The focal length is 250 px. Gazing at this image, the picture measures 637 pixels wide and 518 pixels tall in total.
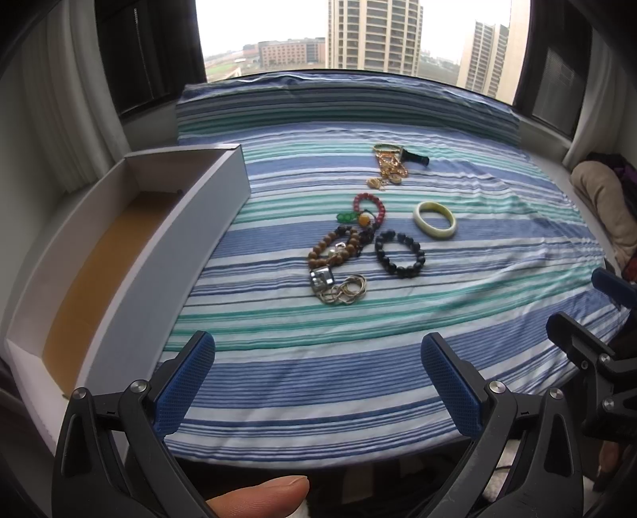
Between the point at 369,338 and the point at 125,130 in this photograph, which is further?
the point at 125,130

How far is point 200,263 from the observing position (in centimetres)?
31.1

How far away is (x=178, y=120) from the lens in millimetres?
565

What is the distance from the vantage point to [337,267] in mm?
321

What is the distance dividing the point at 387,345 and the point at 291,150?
17.83 inches

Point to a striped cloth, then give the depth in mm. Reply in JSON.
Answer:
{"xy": [359, 383], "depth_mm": 233}

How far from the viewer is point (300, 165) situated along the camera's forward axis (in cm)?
46.9

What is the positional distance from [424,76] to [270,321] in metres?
0.945

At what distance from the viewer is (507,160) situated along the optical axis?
545 mm

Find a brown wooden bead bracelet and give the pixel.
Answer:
(333,248)

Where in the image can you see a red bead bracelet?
(369,206)

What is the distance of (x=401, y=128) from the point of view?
60.2 centimetres

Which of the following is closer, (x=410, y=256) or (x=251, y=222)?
(x=410, y=256)

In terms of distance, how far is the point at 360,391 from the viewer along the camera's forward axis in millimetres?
227

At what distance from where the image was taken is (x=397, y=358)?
9.73 inches

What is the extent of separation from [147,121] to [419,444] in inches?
38.85

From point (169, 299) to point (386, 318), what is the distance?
26.2 centimetres

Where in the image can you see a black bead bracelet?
(399,254)

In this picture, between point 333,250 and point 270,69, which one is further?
point 270,69

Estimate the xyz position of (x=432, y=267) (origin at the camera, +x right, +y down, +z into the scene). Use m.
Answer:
(0.165, 0.005, 0.319)

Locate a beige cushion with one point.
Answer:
[604, 199]

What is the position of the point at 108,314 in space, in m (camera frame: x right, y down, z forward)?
(-0.200, 0.049, 0.170)

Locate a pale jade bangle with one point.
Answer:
[434, 220]
